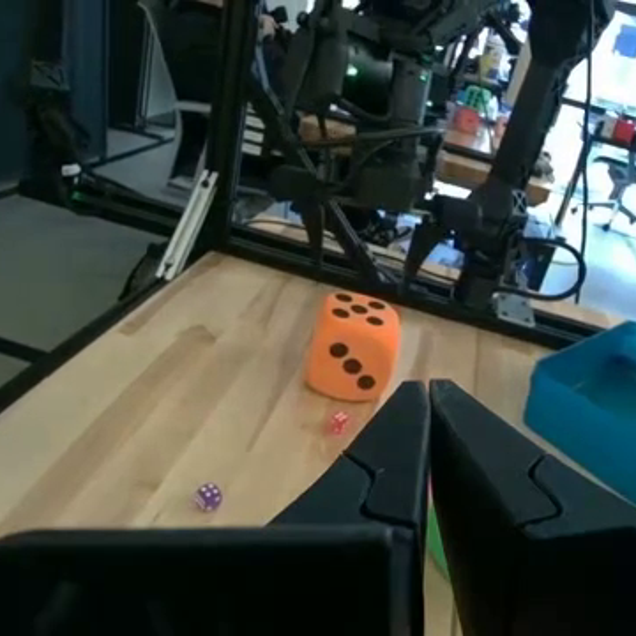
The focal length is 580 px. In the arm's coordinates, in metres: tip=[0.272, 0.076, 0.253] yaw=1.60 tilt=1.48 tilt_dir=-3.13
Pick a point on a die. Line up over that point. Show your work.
Die: at (357, 334)
Spot straight below the gripper: below the picture
Offset right in the picture ≈ 0.002 m
Offset up in the picture ≈ 0.371 m
Picture right, in the arm's axes = (cos(yaw), sin(yaw)) = (cos(1.60), sin(1.60)) = (-0.029, 1.000)
Picture up, in the arm's axes = (-sin(yaw), cos(yaw)) = (-1.000, -0.029)
Move = offset right × picture right + offset up × picture up = 0.002 × (-0.029, 1.000) + 0.371 × (-1.000, -0.029) = (-0.371, -0.009) m
Target = tip + move = (0.272, 0.076) + (-0.371, -0.009) = (-0.099, 0.067) m
Distance to move = √((-0.371)² + (-0.009)²) = 0.371 m
Lined up to begin with (within 0.02 m)? 0.371 ≥ 0.02, so no
